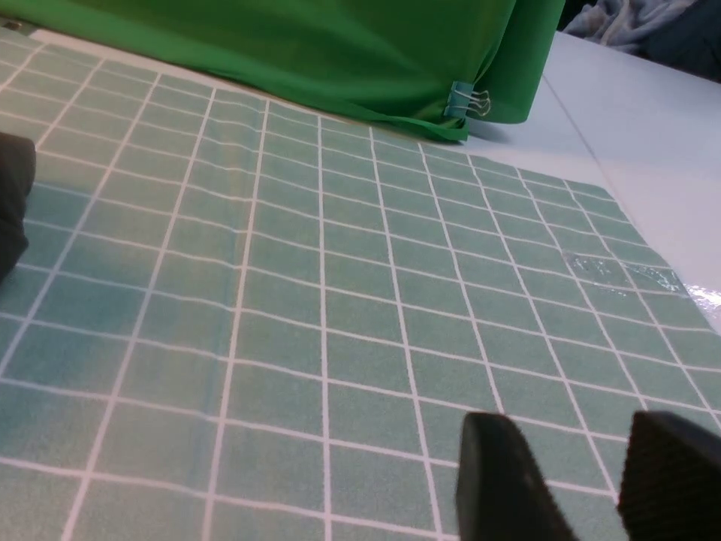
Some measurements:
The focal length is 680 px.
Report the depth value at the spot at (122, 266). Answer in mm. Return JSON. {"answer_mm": 375}
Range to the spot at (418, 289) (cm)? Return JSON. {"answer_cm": 44.7}
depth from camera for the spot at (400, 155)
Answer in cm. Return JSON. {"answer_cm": 62.1}
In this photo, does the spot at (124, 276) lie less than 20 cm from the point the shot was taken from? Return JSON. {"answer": false}
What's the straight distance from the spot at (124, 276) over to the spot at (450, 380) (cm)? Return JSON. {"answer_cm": 18.8}
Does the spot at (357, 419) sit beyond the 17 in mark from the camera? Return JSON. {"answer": false}
